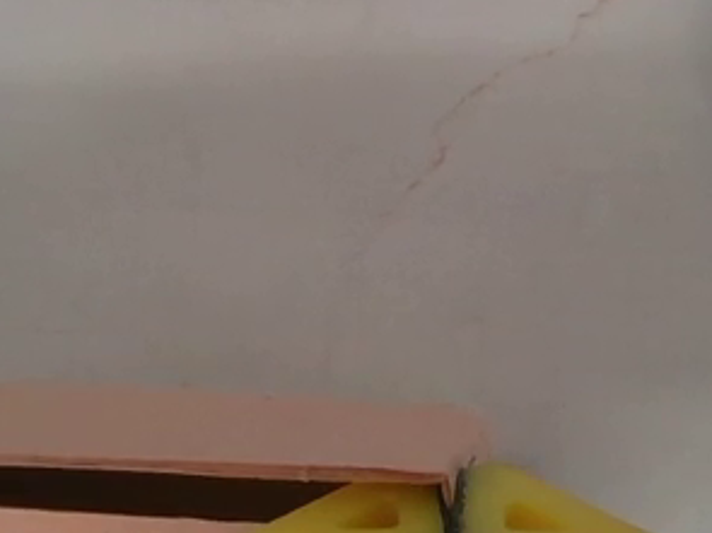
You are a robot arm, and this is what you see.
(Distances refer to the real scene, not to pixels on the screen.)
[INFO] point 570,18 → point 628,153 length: 39 millimetres.
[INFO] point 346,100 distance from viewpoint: 242 millimetres.
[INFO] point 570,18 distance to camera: 233 millimetres.
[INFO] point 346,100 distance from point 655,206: 82 millimetres.
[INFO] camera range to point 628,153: 223 millimetres.
